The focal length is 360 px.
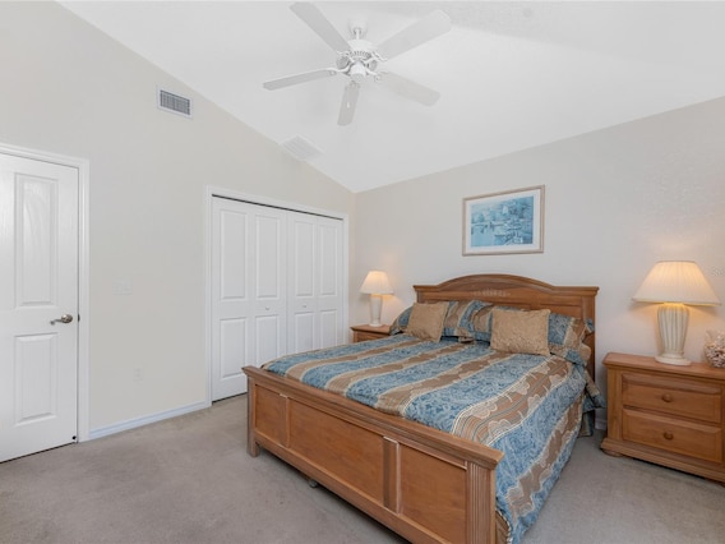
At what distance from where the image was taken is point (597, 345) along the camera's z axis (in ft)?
10.3

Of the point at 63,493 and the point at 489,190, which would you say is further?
the point at 489,190

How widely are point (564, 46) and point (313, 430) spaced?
2.92m

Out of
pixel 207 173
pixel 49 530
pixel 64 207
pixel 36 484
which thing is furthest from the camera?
pixel 207 173

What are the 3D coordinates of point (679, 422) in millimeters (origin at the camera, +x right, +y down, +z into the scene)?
(2023, 960, 2426)

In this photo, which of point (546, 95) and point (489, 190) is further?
point (489, 190)

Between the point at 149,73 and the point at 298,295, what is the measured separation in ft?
8.61

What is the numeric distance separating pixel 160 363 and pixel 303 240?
2.06m

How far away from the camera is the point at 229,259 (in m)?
3.69

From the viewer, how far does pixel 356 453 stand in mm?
1855

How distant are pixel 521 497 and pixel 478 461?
0.37 meters

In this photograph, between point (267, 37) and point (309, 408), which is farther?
point (267, 37)

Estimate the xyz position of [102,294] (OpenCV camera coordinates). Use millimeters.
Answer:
(-2049, 176, 2783)

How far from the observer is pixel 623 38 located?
7.73 ft

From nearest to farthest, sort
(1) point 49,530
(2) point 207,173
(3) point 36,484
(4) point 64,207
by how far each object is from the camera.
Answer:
(1) point 49,530 < (3) point 36,484 < (4) point 64,207 < (2) point 207,173

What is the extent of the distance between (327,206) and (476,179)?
1838 millimetres

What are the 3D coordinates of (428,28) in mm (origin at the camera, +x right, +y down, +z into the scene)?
(333, -1249, 1891)

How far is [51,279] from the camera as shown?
8.42ft

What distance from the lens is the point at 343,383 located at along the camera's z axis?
2019 millimetres

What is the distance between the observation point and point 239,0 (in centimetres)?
248

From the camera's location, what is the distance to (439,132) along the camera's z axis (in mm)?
3579

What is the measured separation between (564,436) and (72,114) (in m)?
4.11

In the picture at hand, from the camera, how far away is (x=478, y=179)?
12.6 feet
